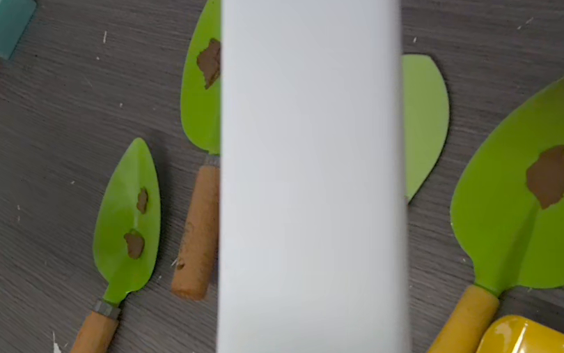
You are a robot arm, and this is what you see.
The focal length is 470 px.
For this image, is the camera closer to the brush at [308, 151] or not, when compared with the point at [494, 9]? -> Yes.
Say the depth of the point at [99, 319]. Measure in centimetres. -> 32.4 cm.
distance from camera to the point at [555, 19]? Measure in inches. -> 9.8 in.
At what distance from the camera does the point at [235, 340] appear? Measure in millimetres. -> 74 mm.
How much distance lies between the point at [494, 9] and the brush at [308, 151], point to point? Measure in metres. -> 0.232 m.
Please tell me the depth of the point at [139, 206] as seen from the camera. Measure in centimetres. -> 34.4 cm.
